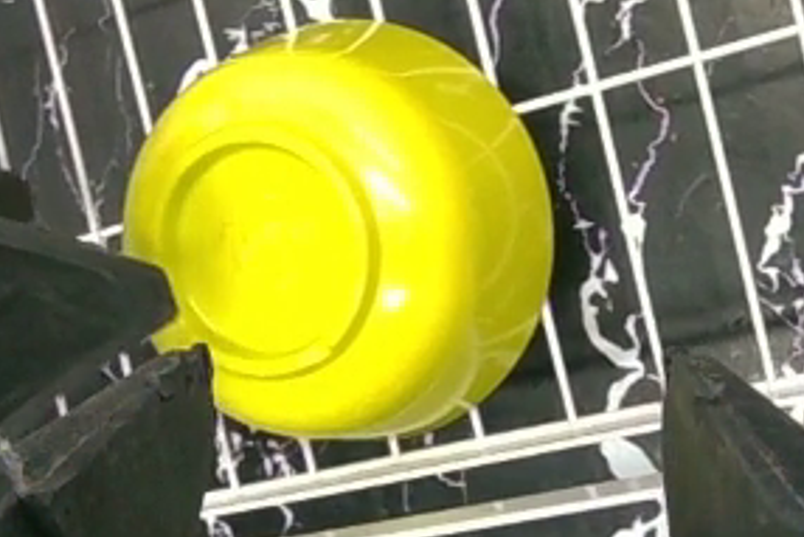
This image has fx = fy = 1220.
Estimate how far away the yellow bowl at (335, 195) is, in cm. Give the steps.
True span ≈ 9.9 cm
Edges: (279, 39), (406, 432)
Span in pixels = sqrt((406 - 279)^2 + (432 - 39)^2) = 413 px
Depth = focal length * true span / span in pixels = 1220 * 9.9 / 413 = 29.2 cm
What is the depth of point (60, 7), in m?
0.410
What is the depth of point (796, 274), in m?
0.337
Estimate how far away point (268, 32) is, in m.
0.384
